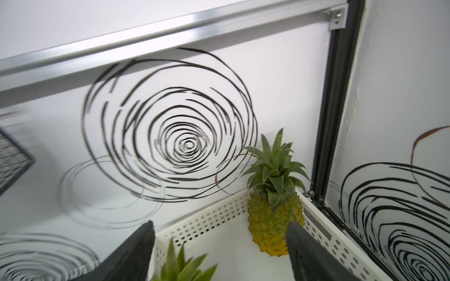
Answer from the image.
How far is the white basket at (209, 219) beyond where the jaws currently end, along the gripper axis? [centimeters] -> ~19.8 cm
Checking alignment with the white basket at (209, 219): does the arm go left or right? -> left
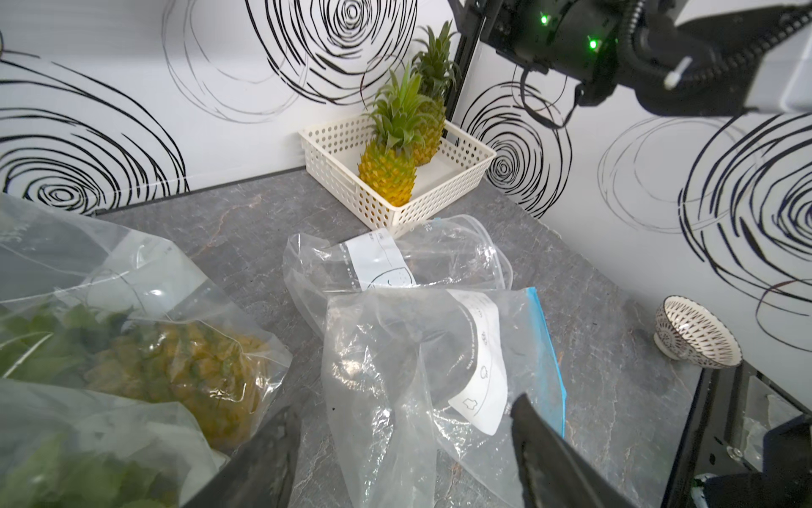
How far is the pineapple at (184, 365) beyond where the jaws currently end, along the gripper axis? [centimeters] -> ~9.9 cm
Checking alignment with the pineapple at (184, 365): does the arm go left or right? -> left
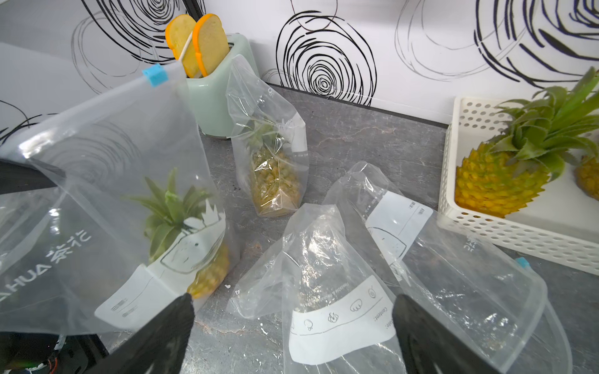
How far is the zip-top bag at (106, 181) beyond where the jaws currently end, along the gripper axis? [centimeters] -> ~9.7 cm
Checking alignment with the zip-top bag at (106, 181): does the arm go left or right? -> left
